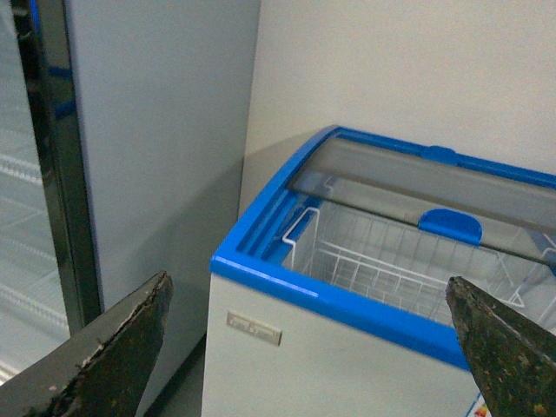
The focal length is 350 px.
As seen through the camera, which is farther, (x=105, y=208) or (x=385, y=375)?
(x=105, y=208)

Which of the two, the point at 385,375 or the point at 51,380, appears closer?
the point at 51,380

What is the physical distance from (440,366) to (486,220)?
271mm

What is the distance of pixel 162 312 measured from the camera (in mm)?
92

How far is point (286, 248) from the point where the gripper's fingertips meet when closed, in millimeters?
396

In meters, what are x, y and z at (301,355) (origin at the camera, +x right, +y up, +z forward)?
(0.027, -0.168, 0.408)

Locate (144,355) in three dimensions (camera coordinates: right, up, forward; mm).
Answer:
(-32, -35, 84)

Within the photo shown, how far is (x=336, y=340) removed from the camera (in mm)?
380

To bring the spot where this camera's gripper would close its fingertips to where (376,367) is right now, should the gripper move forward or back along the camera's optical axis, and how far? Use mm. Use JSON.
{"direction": "forward", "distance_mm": 272}

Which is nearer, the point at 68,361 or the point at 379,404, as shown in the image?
the point at 68,361

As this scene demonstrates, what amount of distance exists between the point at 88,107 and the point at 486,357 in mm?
511

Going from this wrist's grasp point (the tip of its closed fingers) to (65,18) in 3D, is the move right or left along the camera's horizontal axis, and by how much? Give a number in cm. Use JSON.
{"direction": "left", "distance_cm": 24.9}

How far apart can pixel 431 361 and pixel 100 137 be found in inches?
19.79

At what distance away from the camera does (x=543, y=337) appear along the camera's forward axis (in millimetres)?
73

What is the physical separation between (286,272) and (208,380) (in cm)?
22.4

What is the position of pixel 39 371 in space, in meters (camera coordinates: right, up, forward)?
(-0.043, -0.028, 0.062)

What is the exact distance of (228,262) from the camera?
15.65 inches

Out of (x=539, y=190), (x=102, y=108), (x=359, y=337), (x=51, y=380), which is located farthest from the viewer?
(x=539, y=190)

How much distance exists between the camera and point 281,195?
0.53 meters

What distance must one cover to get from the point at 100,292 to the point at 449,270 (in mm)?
775

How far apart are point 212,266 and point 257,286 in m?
0.06

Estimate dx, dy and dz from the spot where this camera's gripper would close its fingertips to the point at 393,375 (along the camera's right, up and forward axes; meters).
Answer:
(0.116, -0.153, 0.268)

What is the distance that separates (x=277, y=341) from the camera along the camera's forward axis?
1.358 ft

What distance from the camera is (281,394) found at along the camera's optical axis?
446mm

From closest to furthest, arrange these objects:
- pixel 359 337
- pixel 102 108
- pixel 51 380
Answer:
pixel 51 380 → pixel 359 337 → pixel 102 108

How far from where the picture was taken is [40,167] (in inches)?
17.80

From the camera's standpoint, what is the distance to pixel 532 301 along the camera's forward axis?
23.38 inches
